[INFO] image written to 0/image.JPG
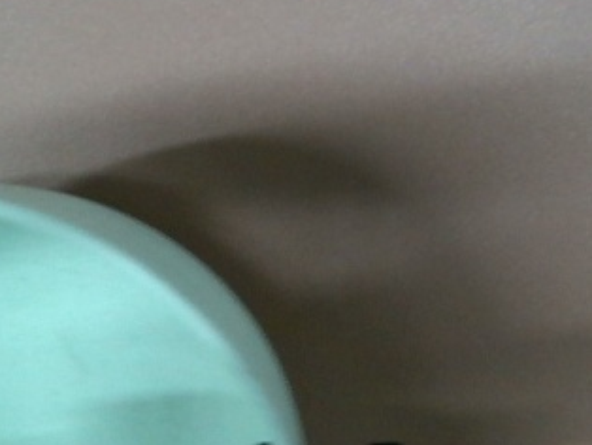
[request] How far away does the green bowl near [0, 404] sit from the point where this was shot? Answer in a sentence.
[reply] The green bowl near [0, 404] lies at roughly 20.1 cm from the camera.
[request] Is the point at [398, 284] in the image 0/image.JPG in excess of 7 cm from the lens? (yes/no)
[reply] Yes
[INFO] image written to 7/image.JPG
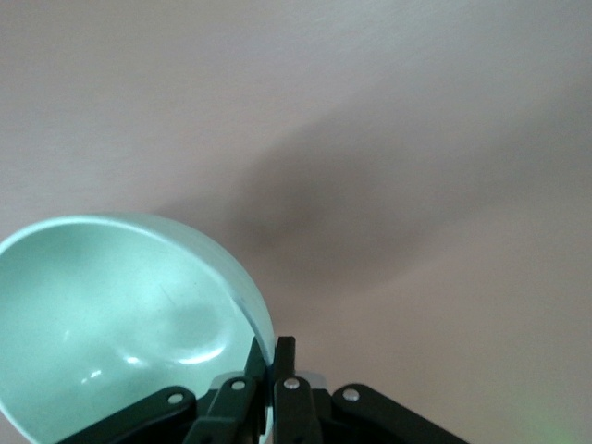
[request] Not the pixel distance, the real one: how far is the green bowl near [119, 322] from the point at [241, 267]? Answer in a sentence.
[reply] A straight line from the green bowl near [119, 322] to the point at [241, 267] would be 8.2 cm long.
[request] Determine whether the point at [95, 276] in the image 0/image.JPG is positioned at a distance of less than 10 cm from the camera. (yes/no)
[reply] No
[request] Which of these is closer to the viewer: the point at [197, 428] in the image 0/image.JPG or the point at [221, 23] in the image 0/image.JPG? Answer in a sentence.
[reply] Checking the point at [197, 428] in the image 0/image.JPG against the point at [221, 23] in the image 0/image.JPG, the one with less depth is the point at [221, 23] in the image 0/image.JPG.
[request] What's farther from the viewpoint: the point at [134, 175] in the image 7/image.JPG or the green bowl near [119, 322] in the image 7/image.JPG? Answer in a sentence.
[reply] Depth comparison of the point at [134, 175] in the image 7/image.JPG and the green bowl near [119, 322] in the image 7/image.JPG: the farther is the point at [134, 175] in the image 7/image.JPG.
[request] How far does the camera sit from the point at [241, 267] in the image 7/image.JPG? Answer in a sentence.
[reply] The depth of the point at [241, 267] in the image 7/image.JPG is 17.3 cm.
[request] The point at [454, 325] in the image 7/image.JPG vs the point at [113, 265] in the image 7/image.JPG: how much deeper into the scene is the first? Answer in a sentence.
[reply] Along the optical axis, the point at [454, 325] in the image 7/image.JPG is offset behind the point at [113, 265] in the image 7/image.JPG by 11.4 cm.
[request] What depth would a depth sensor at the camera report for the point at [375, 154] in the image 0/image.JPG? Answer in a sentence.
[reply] The point at [375, 154] in the image 0/image.JPG lies at roughly 17.0 cm from the camera.
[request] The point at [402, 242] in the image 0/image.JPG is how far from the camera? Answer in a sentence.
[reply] By my estimate, the point at [402, 242] in the image 0/image.JPG is 17.5 cm from the camera.
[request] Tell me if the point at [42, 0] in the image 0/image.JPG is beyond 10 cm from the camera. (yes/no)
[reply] Yes
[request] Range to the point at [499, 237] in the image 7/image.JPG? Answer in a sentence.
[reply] The point at [499, 237] in the image 7/image.JPG sits 27.0 cm from the camera.
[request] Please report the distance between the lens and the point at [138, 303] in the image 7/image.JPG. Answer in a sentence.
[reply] From the lens, the point at [138, 303] in the image 7/image.JPG is about 19.7 cm away.
